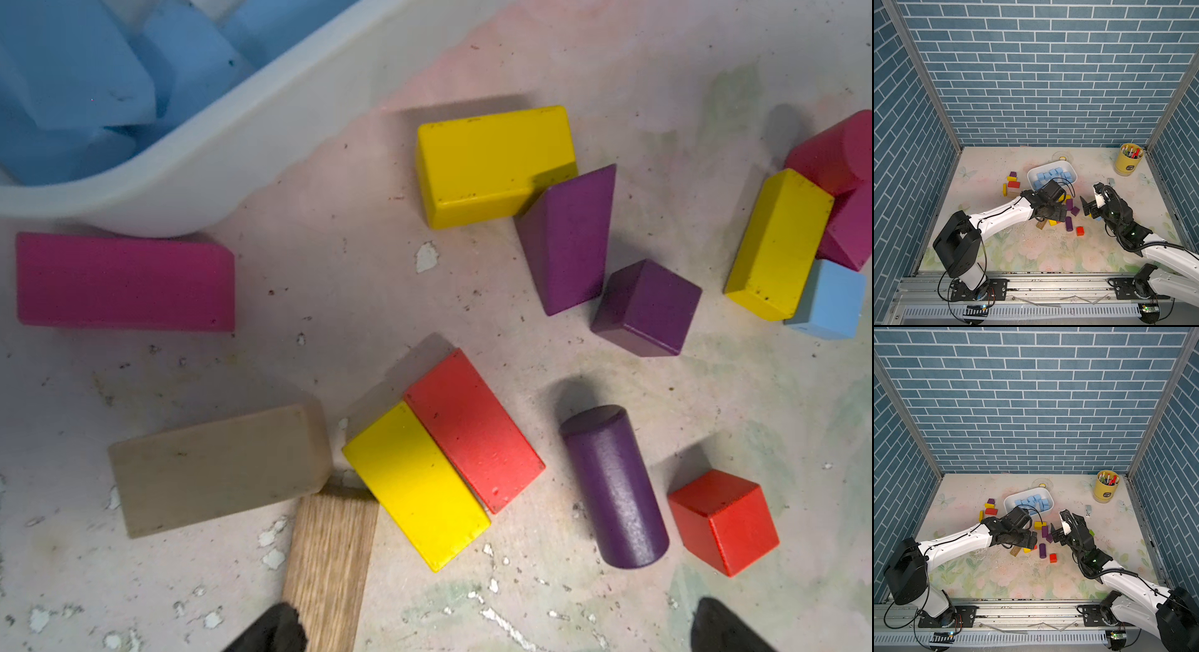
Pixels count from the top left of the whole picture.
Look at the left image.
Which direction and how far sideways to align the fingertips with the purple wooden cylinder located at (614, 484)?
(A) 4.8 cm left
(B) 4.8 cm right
B
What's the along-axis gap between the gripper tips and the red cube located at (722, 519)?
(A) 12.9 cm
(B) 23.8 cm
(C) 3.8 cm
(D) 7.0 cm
D
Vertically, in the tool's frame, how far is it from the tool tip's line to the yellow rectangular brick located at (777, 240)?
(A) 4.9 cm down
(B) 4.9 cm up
B
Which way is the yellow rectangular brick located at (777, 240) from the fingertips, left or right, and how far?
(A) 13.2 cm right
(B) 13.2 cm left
A
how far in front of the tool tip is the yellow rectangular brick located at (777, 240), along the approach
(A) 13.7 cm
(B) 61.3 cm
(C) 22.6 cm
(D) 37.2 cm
A
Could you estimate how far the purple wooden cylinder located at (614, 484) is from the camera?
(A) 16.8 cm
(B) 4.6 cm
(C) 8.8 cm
A
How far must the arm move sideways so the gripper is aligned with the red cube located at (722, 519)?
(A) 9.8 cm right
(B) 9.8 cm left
A
